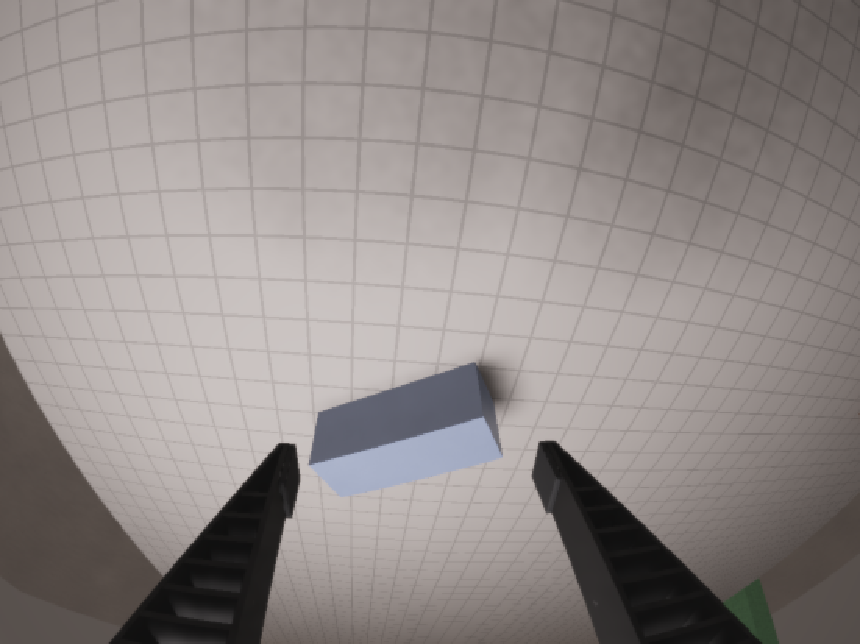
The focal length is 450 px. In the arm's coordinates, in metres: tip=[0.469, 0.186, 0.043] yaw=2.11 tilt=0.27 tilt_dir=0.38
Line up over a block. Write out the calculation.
Block: pixel (406, 432)
Spot straight below the gripper: (415, 275)
Offset right in the image ≈ -0.002 m
Offset up in the image ≈ -0.070 m
Image right, in the arm's axes = (cos(yaw), sin(yaw)) = (cos(2.11), sin(2.11)) = (-0.513, 0.858)
Image up, in the arm's axes = (-sin(yaw), cos(yaw)) = (-0.858, -0.513)
Move = offset right × image right + offset up × image up = -0.002 × (-0.513, 0.858) + (-0.070) × (-0.858, -0.513) = (0.061, 0.034) m
New position = tip + move = (0.469, 0.186) + (0.061, 0.034) = (0.530, 0.220) m
Distance to move = √(0.061² + 0.034²) = 0.070 m
Lined up before moving (within 0.02 m)? 0.070 ≥ 0.02, so no
